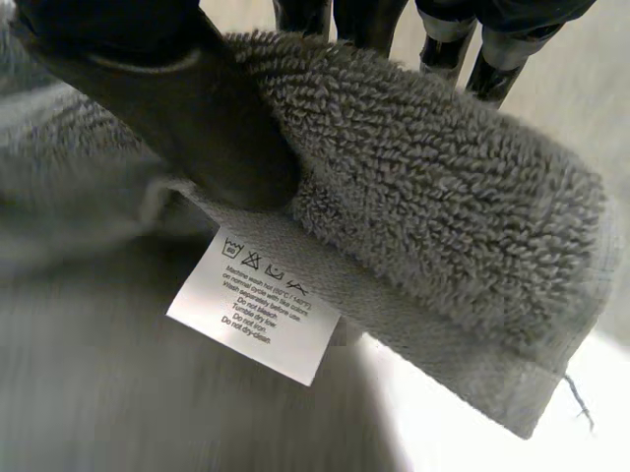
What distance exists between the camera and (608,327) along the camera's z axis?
0.481m

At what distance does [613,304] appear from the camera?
47.4cm

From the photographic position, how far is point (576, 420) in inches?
11.81

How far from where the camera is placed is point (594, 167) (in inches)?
18.41

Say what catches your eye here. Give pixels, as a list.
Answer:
- white care label (257, 308)

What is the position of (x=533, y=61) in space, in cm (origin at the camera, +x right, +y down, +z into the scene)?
(28.0, -21.7, 48.5)

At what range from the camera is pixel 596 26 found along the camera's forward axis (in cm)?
44.6

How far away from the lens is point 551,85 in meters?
0.478

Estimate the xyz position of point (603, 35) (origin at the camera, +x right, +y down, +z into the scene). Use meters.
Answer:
(0.337, -0.228, 0.444)

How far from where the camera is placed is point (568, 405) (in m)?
0.314

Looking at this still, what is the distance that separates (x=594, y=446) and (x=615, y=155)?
33.9 cm

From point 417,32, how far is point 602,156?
0.969 ft

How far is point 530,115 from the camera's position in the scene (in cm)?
49.7
